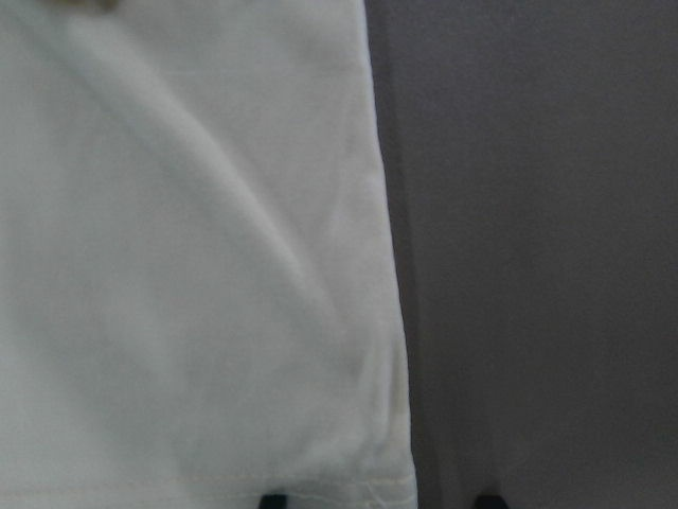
**Question:** How far into the scene is point 234,167, counting from the camera in centimetres?
**Answer:** Depth: 13.3 cm.

**Question:** does point 403,369 sit further than 8.2 cm away from the lens
**Answer:** Yes

**Question:** So how far away from us is point 648,200 in this picture in centimetres?
**Answer:** About 13.5 cm from the camera.

**Question:** Depth to point 625,373, please. Measure in centimetres.
**Answer:** About 13.9 cm.

**Question:** Tell me if point 9,286 is nearer to the camera than 6.9 cm.
**Answer:** No

**Question:** Find the distance between point 584,411 and the camera. Measure in centimetres.
**Answer:** Depth: 14.0 cm.

